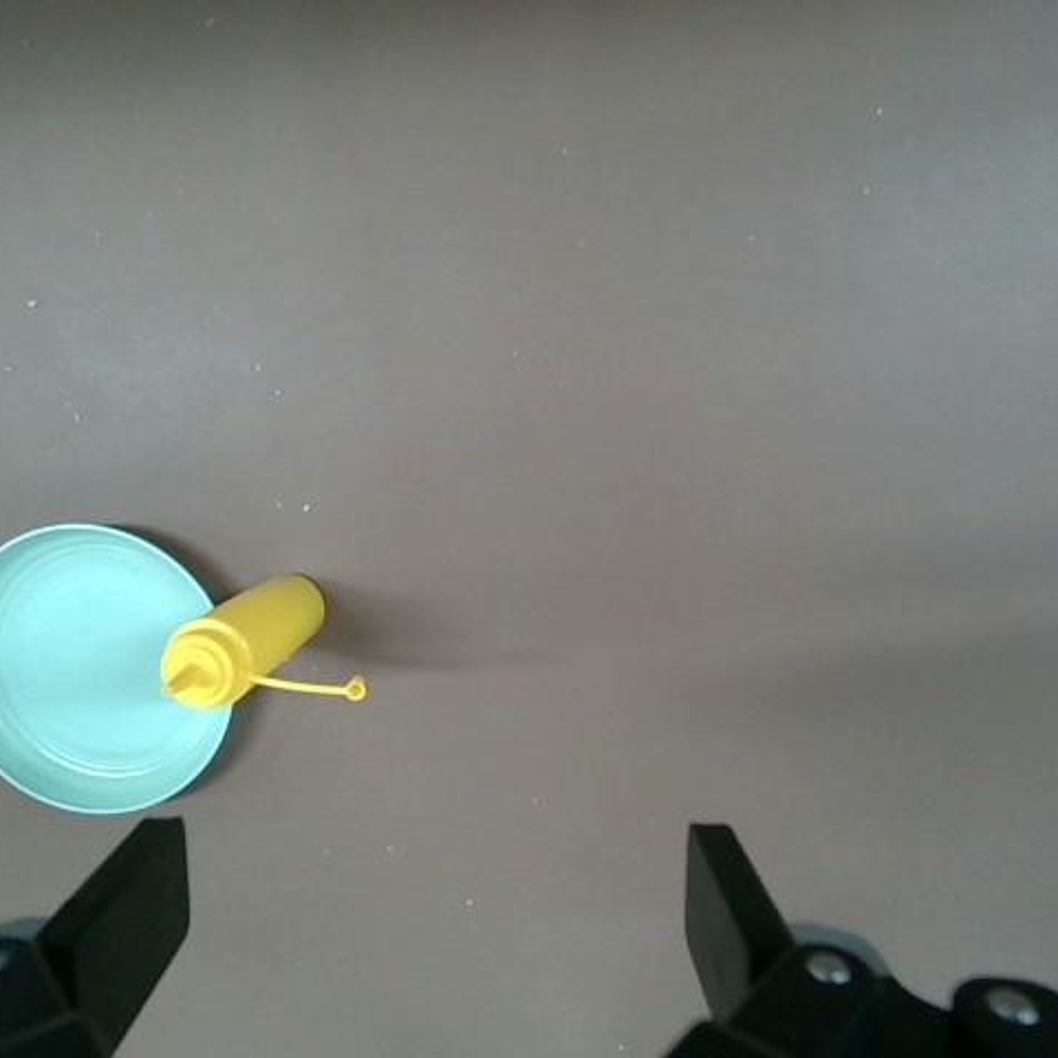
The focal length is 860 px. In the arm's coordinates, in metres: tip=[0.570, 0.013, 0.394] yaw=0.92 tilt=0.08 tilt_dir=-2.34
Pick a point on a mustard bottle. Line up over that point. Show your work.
Mustard bottle: at (239, 642)
Going straight down, the gripper lands at: (526, 560)
Gap right in the picture ≈ -0.141 m
Gap up in the picture ≈ -0.024 m
Picture right, in the arm's axes = (cos(yaw), sin(yaw)) = (cos(0.92), sin(0.92)) = (0.606, 0.796)
Picture up, in the arm's axes = (-sin(yaw), cos(yaw)) = (-0.796, 0.606)
Move = gap right * picture right + gap up * picture up = -0.141 * (0.606, 0.796) + (-0.024) * (-0.796, 0.606) = (-0.066, -0.127) m
New position = tip + move = (0.570, 0.013) + (-0.066, -0.127) = (0.504, -0.114) m
Length of the move = sqrt((-0.066)^2 + (-0.127)^2) = 0.143 m
Lined up already (within 0.02 m)? 0.143 >= 0.02, so no
